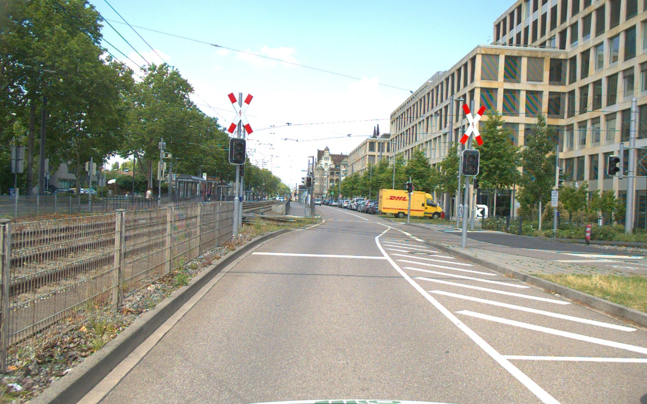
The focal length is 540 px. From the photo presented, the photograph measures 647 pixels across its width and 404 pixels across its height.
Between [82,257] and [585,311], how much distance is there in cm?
662

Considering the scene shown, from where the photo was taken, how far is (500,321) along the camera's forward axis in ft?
22.6

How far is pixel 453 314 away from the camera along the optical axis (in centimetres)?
724

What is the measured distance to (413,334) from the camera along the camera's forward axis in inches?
240

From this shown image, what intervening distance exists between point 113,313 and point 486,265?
32.3ft

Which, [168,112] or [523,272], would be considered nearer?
[523,272]

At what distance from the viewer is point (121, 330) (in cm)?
539

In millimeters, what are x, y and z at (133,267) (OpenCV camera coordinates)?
(-2424, 815, 6757)

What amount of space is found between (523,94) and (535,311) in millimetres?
60835

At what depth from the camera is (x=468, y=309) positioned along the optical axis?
24.8 feet

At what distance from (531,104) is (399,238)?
48745 mm

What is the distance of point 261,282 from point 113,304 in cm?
406

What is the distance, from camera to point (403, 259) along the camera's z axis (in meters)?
13.9

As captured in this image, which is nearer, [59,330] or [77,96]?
[59,330]

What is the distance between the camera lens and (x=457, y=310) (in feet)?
24.5

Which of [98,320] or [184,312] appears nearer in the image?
[98,320]

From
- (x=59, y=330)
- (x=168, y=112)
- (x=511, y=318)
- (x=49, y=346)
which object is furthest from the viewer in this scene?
(x=168, y=112)

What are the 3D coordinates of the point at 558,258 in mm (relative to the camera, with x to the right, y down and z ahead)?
(6261, 1550, 14845)

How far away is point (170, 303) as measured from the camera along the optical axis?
269 inches

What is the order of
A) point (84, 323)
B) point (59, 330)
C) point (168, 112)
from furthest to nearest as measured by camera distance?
point (168, 112) > point (84, 323) > point (59, 330)

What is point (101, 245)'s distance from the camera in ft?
18.7

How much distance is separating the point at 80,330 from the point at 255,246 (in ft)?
35.2

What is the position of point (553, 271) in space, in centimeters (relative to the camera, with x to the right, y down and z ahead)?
(453, 140, 1098)
